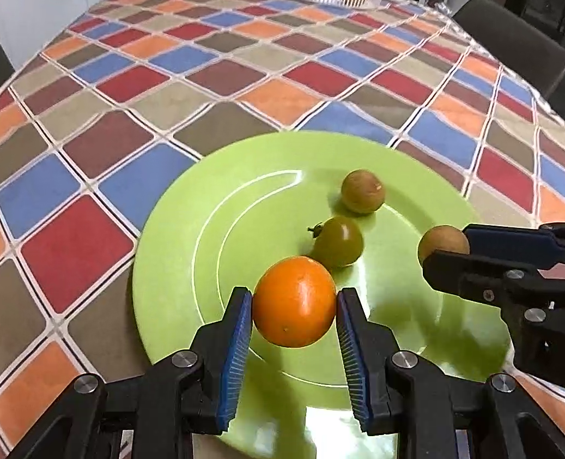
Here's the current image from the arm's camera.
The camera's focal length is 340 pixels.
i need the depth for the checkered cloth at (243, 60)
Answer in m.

0.361 m

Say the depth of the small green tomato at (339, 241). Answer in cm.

17.8 cm

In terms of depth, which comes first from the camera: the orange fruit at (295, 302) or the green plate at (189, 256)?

the orange fruit

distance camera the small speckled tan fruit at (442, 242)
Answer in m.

0.141 m

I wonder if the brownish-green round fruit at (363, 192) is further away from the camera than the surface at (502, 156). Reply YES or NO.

NO

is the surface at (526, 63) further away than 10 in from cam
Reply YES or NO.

YES

